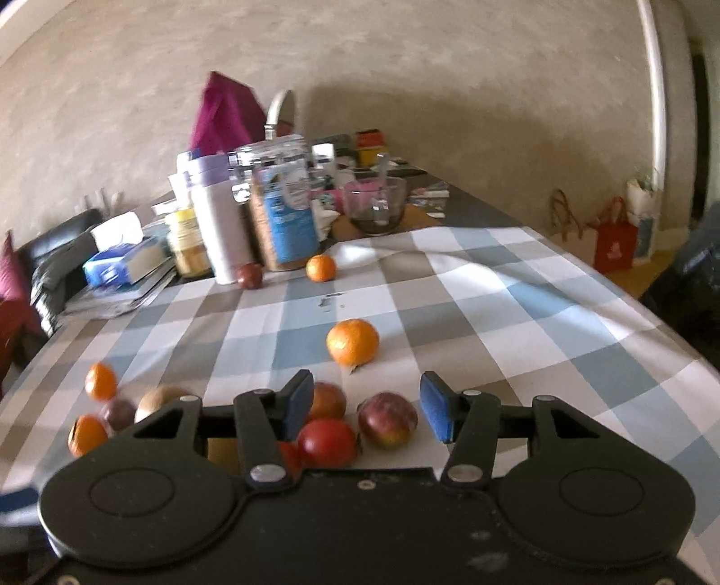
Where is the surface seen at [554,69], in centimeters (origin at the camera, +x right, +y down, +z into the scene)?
(99.3, -120.8, 129.2)

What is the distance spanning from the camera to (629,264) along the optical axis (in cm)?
167.2

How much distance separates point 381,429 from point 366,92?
1.518 m

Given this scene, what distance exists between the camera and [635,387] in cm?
19.9

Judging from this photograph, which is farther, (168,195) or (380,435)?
(168,195)

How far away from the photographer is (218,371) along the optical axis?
11.62 inches

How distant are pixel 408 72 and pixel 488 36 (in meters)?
0.484

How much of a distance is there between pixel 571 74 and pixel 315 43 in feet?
4.486

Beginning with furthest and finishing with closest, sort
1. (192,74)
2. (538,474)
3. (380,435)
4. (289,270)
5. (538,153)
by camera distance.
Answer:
(538,153) → (192,74) → (289,270) → (380,435) → (538,474)

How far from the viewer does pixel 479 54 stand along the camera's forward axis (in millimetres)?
1261

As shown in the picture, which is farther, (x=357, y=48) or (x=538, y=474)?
(x=357, y=48)

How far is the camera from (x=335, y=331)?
277mm

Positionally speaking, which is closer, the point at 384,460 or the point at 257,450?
the point at 257,450

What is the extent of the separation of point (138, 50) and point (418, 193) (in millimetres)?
1627

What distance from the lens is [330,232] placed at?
0.589m

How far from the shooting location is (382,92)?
133.7 centimetres

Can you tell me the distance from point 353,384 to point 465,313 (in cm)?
14.1

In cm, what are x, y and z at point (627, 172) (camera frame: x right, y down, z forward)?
(166.5, -79.1, 157.8)

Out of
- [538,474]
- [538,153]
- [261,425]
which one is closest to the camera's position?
[538,474]

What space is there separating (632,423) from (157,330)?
51.4 centimetres

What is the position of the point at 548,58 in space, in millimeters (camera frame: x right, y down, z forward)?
(953, -1258, 1261)

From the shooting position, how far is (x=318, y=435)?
7.30 inches

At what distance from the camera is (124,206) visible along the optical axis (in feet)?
4.614
